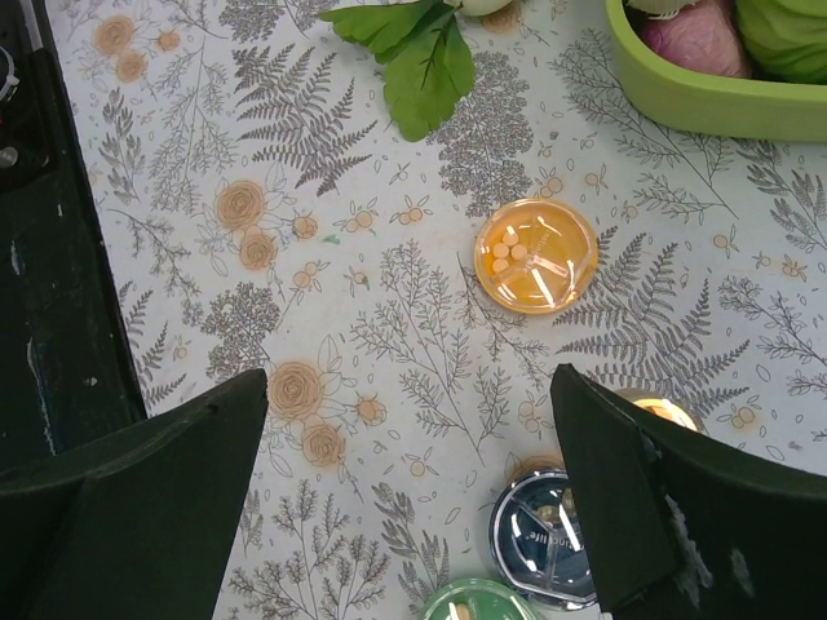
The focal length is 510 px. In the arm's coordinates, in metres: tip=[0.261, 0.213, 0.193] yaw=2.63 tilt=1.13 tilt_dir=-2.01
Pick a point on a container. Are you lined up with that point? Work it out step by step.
Container: pixel (685, 100)
Spot straight below the gripper: (458, 414)
Offset right in the picture ≈ 0.135 m
Offset up in the picture ≈ 0.166 m
Picture right, in the arm's axes = (cos(yaw), sin(yaw)) = (cos(2.63), sin(2.63)) = (-0.872, 0.490)
Picture up, in the arm's axes = (-sin(yaw), cos(yaw)) = (-0.490, -0.872)
Move = offset right × picture right + offset up × picture up = 0.135 × (-0.872, 0.490) + 0.166 × (-0.490, -0.872) = (-0.199, -0.079) m
New position = tip + move = (0.261, 0.213) + (-0.199, -0.079) = (0.062, 0.134) m
Distance to move = √((-0.199)² + (-0.079)²) = 0.214 m
Lined up (within 0.02 m)? 0.214 ≥ 0.02, so no
